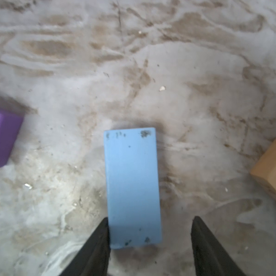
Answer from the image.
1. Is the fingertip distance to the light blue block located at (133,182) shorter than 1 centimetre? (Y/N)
N
